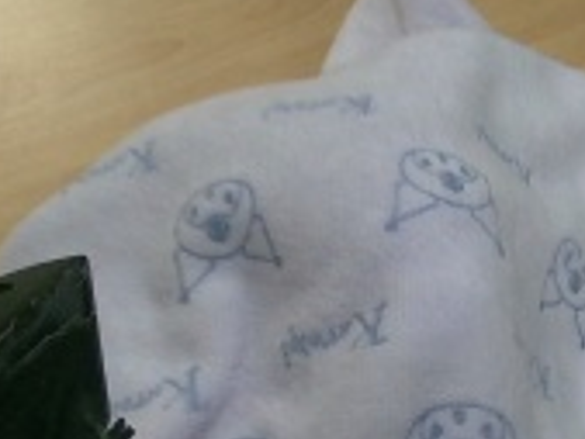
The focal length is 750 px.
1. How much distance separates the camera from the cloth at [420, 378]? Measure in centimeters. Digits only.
13.8
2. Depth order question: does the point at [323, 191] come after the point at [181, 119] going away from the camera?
No.
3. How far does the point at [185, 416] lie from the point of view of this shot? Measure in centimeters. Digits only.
15.9
